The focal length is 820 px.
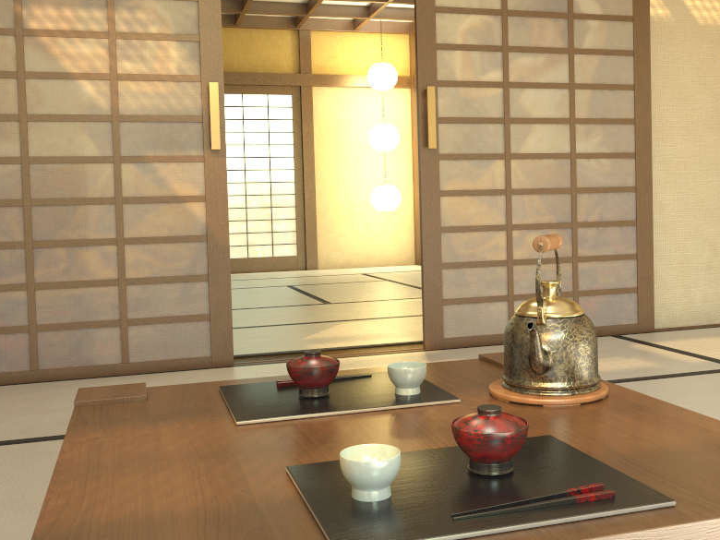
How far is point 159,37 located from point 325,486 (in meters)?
3.04

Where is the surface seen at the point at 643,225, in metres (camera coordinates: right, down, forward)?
(1.52, -0.24, 4.34)

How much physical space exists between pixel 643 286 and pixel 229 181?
628cm

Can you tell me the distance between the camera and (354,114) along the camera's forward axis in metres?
10.1

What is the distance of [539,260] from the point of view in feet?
4.72

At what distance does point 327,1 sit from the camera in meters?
9.02

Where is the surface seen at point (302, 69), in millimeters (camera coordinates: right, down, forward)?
(-693, -2409, 9802)

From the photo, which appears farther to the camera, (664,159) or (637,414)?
(664,159)

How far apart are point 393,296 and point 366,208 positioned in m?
3.75

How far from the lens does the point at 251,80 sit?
9.63m

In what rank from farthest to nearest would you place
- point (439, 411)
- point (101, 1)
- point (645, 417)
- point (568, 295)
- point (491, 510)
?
1. point (568, 295)
2. point (101, 1)
3. point (439, 411)
4. point (645, 417)
5. point (491, 510)

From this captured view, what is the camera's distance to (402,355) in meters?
3.89

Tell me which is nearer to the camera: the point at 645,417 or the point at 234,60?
the point at 645,417

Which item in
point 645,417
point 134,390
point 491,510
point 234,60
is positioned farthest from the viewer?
point 234,60

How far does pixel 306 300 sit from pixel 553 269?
106 inches

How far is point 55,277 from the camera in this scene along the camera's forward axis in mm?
3595

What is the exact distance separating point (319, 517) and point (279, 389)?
0.69m

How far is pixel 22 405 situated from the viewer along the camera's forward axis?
3.12m

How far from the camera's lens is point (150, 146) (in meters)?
3.66

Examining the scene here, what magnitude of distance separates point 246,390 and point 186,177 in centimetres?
228

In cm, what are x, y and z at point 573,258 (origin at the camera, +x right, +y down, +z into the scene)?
(112, -6, 424)

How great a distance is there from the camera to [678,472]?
3.46ft

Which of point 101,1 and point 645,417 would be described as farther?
point 101,1
